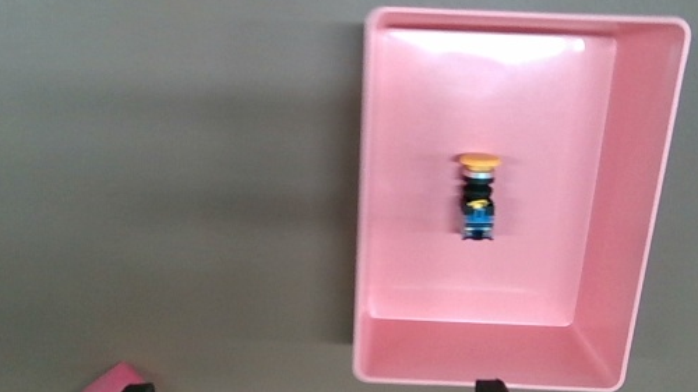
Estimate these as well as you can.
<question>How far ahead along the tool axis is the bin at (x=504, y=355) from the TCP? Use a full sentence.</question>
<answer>Depth-wise, along the approach, the bin at (x=504, y=355) lies in front of the fingers by 0.347 m.</answer>
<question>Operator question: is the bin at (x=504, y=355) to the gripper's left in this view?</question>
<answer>No</answer>
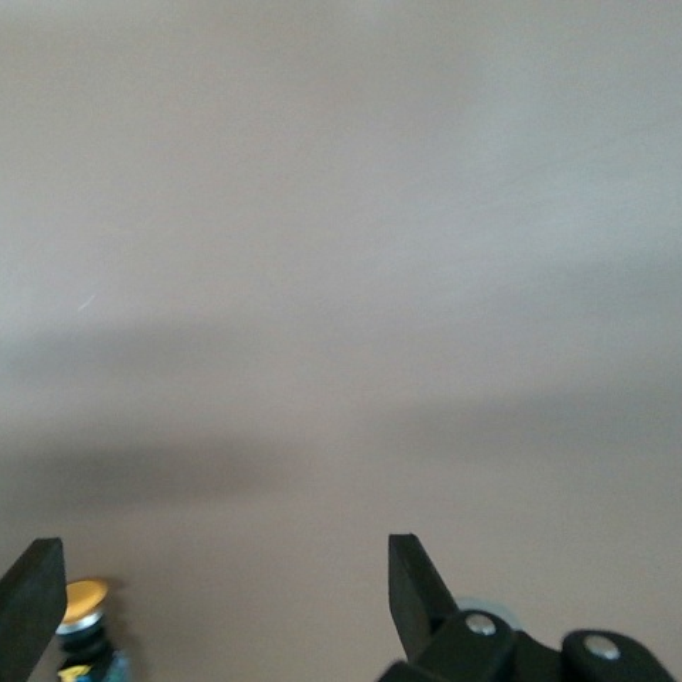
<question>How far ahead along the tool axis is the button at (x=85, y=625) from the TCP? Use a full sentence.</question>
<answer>Depth-wise, along the approach, the button at (x=85, y=625) lies in front of the fingers by 0.160 m.</answer>
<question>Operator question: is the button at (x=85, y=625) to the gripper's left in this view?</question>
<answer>Yes</answer>
